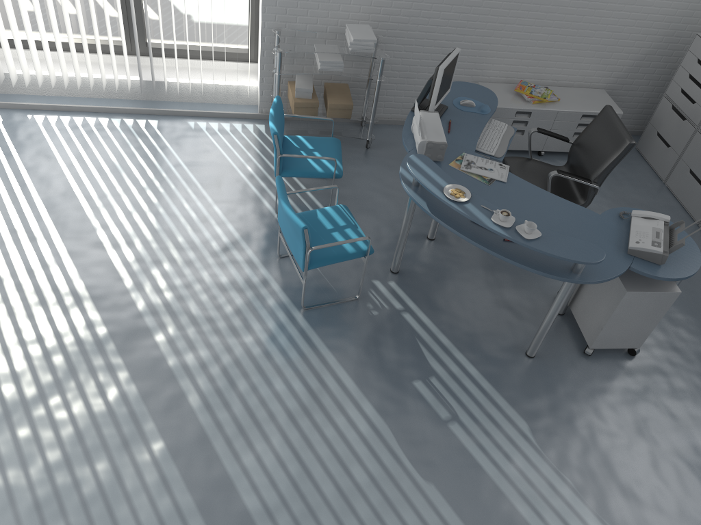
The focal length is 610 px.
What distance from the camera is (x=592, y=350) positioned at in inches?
152

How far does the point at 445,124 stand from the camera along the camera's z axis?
425cm

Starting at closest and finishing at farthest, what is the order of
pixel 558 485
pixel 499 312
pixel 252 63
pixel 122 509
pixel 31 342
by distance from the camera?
1. pixel 122 509
2. pixel 558 485
3. pixel 31 342
4. pixel 499 312
5. pixel 252 63

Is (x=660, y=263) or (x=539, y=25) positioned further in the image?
(x=539, y=25)

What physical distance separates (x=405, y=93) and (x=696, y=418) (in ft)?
11.2

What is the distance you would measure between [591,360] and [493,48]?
2.85m

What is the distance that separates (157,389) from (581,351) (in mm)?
2618

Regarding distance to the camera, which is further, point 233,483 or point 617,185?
point 617,185

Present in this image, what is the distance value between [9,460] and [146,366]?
0.79 metres

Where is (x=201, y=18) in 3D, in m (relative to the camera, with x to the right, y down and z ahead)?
(-1.30, -2.14, 5.32)

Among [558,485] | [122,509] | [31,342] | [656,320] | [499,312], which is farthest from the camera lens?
[499,312]

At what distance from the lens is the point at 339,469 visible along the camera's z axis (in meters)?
3.12

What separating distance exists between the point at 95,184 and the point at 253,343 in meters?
1.88

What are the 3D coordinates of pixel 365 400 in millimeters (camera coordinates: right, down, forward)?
(83, 785, 3438)

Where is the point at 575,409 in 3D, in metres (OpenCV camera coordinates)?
(1.33, 0.87, 3.58)

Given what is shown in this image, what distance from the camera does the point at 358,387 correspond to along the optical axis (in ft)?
11.5

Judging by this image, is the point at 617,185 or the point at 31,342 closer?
the point at 31,342

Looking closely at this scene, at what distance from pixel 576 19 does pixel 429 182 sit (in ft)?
8.97

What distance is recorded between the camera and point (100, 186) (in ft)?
14.6

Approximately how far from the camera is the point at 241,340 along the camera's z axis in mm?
3628

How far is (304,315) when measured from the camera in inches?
151

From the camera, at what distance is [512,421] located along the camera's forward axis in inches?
136

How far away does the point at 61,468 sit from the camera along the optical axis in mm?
2941
